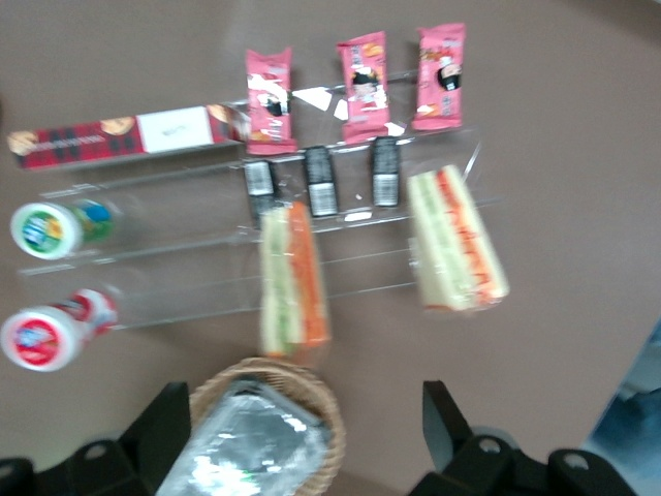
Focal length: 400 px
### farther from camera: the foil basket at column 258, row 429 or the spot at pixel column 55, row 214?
The foil basket at column 258, row 429 is further away.

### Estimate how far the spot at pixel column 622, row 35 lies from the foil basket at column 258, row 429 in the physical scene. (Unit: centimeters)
My estimate is 72.2 centimeters.

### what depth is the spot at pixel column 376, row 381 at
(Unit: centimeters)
Roughly 60.3 centimeters from the viewpoint.

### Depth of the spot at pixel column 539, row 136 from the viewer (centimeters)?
Around 54.3 centimeters.

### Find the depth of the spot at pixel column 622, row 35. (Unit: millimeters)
Around 522 millimeters.

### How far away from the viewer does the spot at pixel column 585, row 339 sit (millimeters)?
About 595 millimeters.

